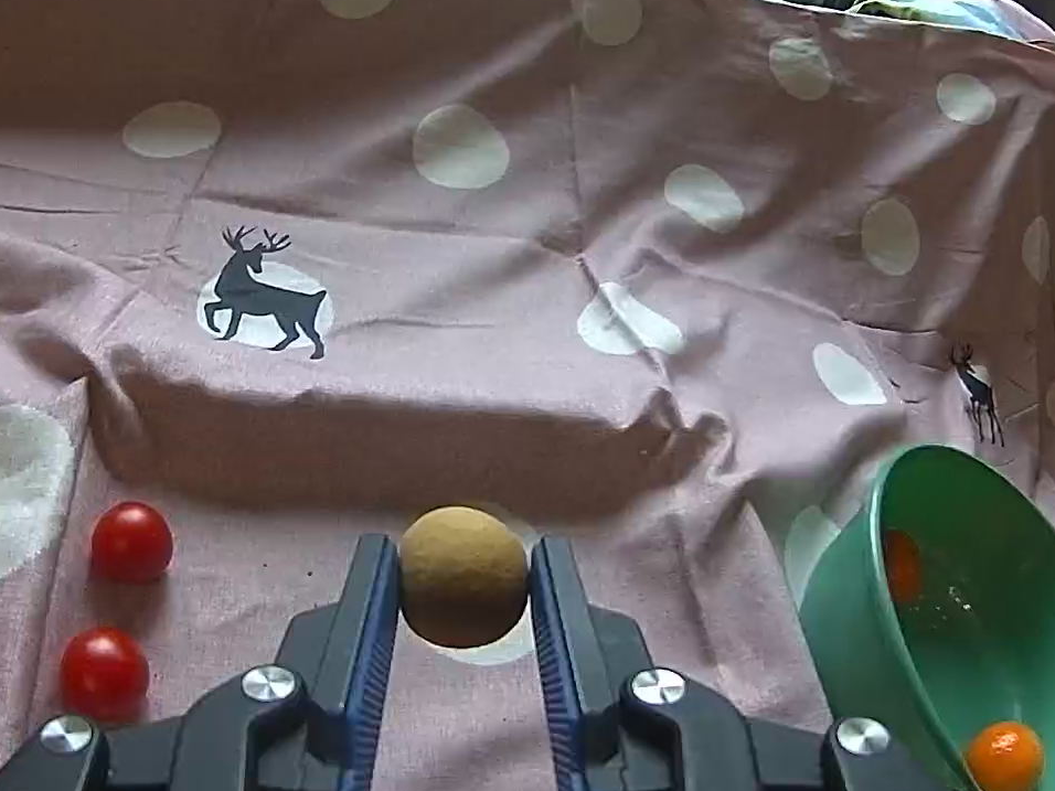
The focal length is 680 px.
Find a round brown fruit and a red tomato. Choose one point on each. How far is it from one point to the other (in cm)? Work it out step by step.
Round brown fruit: pixel (460, 554), depth: about 11.2 cm
Red tomato: pixel (129, 544), depth: about 19.9 cm
Gap in the image plane: about 11.3 cm
Depth gap = 19.9 - 11.2 = 8.7 cm
Straight-line distance = sqrt(gap in the image plane^2 + depth gap^2) = sqrt(11.3^2 + 8.7^2) = 14.3 cm
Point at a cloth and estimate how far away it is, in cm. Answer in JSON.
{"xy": [650, 245], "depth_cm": 44.1}
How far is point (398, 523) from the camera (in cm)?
26.3
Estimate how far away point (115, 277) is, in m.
0.274
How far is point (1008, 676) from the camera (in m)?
0.262
